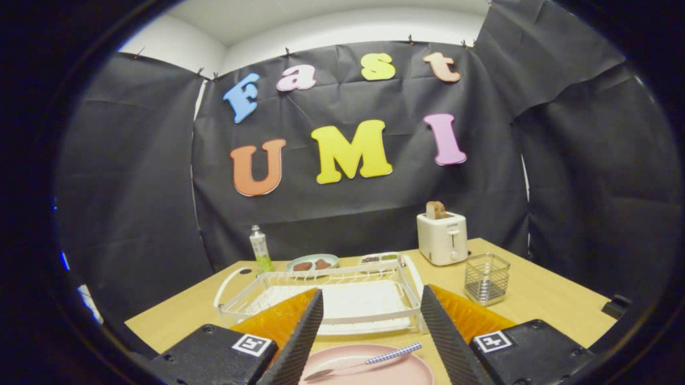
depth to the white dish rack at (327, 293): 0.487 m
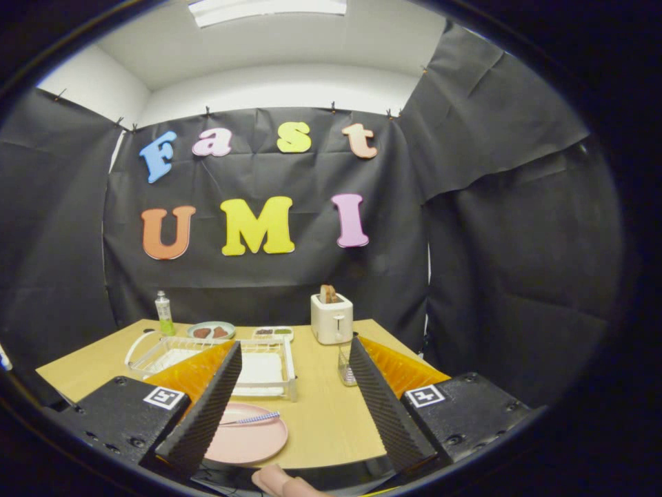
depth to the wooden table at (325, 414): 0.325 m
